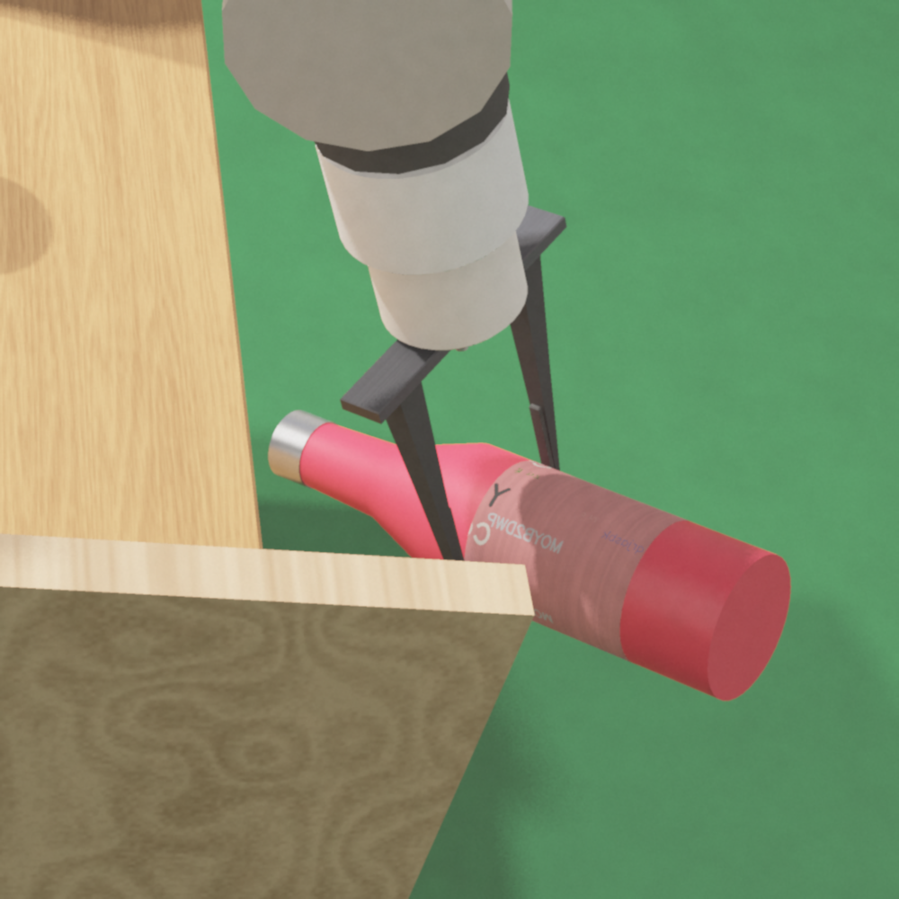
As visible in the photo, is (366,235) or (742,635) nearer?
(366,235)

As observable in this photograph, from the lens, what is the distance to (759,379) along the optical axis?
2297mm

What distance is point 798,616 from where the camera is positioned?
2125 millimetres

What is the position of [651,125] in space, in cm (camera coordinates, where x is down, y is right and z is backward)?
(-29.9, 18.6, -249.1)

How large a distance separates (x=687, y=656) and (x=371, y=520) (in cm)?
106.6

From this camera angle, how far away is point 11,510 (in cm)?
115.3

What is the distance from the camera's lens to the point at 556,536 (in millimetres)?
1053

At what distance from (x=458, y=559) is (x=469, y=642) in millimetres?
227

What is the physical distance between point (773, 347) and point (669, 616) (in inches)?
52.34

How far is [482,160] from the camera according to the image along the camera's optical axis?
935mm

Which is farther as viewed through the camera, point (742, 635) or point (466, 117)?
point (742, 635)

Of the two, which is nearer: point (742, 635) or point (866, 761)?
point (742, 635)

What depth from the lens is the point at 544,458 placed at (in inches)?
43.46

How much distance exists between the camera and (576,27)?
256.2 cm

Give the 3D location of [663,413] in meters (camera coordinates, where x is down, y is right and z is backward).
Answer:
(-0.029, 0.177, -2.239)

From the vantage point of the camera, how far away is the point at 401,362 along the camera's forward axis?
3.267 feet

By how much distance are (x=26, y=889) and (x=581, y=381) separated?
136.6cm
